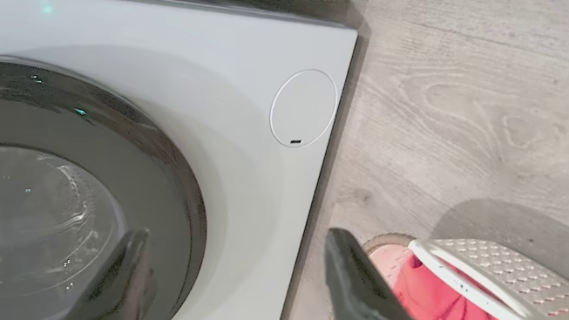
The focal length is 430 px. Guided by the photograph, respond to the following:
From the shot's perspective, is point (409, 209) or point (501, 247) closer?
point (501, 247)

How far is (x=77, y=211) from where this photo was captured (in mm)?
547

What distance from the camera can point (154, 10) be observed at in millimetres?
468

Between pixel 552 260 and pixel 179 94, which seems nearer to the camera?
pixel 552 260

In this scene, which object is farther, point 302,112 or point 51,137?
point 302,112

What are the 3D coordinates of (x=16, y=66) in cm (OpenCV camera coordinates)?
(-25.7, -9.1, 38.7)

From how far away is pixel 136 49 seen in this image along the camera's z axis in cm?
47.2

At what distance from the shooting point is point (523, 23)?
1.516ft

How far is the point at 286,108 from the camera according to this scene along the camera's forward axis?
61.2cm

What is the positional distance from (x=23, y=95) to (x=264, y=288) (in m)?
0.511

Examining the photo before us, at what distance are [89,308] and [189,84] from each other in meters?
0.460

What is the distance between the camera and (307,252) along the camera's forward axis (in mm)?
787

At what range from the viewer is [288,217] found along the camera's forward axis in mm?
710

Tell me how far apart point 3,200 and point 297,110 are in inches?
15.93

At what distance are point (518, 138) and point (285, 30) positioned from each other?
29.4 centimetres

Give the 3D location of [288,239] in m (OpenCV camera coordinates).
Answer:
(0.006, 0.135, 0.734)

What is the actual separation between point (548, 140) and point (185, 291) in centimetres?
49.8

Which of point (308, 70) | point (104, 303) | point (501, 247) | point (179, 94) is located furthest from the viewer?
point (308, 70)

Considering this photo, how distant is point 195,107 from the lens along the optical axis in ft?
1.764

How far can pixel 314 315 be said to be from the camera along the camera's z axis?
0.774 metres

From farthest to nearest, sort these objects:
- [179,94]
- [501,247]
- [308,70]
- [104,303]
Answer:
[308,70], [179,94], [501,247], [104,303]

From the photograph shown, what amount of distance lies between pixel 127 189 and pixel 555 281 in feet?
1.494

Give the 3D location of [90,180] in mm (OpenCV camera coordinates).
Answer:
(-244, 25, 514)
